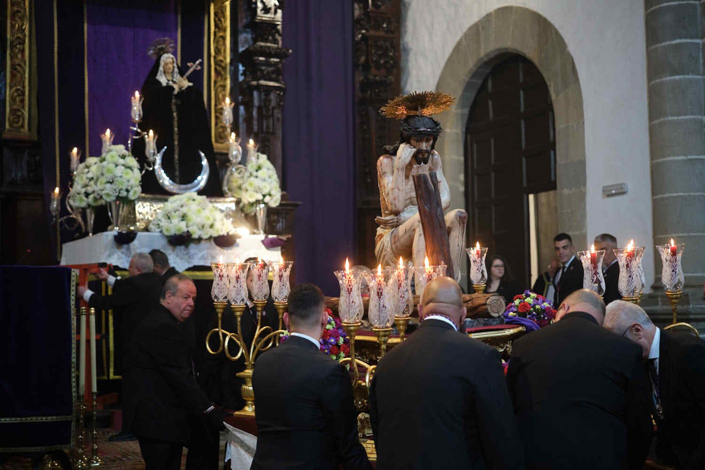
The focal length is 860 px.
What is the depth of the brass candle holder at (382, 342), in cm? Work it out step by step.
Edges: (373, 328), (381, 357)
Physical size ≈ 13.2 cm
Size in pixels = √((381 - 373)² + (357 - 328)²) = 30 px
Distance from the camera = focal length × physical size / size in pixels = 860 × 13.2 / 30 = 378.4 cm
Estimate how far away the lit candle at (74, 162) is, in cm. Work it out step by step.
Edges: (74, 147), (74, 172)
Physical size ≈ 23.8 cm
Size in pixels = 172 - 147 = 25 px
Distance from the camera = focal length × physical size / size in pixels = 860 × 23.8 / 25 = 818.7 cm
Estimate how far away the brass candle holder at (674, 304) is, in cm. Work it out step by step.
Edges: (674, 291), (675, 324)
Physical size ≈ 16.5 cm
Size in pixels = √((675 - 674)² + (324 - 291)²) = 33 px
Distance from the camera = focal length × physical size / size in pixels = 860 × 16.5 / 33 = 430.0 cm
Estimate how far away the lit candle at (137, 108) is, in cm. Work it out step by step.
Edges: (136, 90), (136, 123)
Physical size ≈ 30.6 cm
Size in pixels = 123 - 90 = 33 px
Distance from the camera = focal length × physical size / size in pixels = 860 × 30.6 / 33 = 797.5 cm
